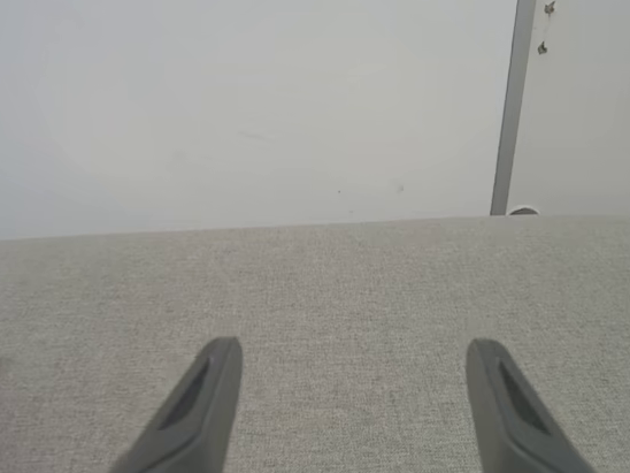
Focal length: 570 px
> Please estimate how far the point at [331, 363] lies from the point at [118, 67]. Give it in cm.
Looks like 38.8 cm.
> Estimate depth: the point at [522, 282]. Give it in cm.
Estimated at 32.5 cm.
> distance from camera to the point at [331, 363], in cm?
About 25.9 cm from the camera.
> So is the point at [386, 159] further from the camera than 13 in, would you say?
Yes.
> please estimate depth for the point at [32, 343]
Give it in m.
Roughly 0.281 m.
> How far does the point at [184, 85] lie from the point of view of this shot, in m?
The point at [184, 85] sits about 0.541 m away.
